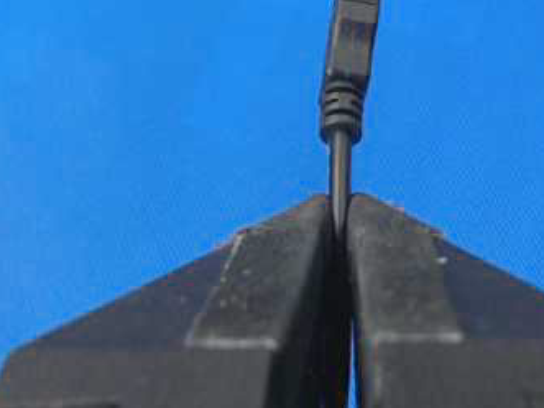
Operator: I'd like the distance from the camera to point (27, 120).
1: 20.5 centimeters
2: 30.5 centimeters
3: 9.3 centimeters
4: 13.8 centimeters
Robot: 2
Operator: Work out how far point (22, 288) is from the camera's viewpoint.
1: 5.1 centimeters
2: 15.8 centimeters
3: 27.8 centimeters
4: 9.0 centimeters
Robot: 3
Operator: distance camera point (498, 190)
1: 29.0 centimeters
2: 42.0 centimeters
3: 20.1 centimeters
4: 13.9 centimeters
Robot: 1
